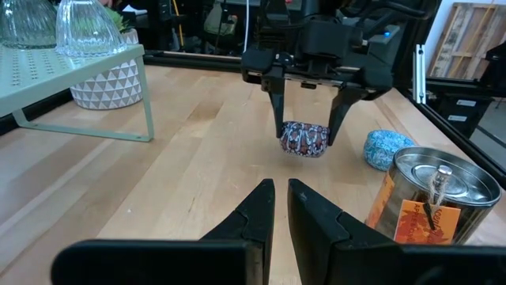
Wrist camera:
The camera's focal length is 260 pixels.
[request] For this photo, is the wooden pallet or the small purple patterned holder closer to the camera?
[reply] The small purple patterned holder.
